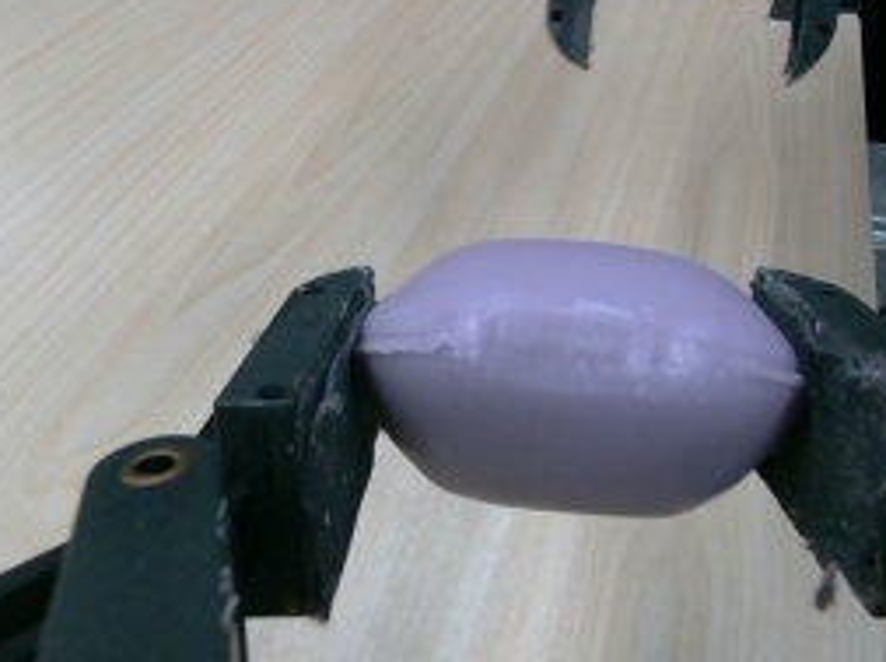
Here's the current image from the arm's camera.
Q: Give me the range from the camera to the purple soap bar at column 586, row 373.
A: About 79 mm
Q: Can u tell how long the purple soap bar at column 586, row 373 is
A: About 47 mm
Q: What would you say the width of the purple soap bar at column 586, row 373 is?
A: About 31 mm
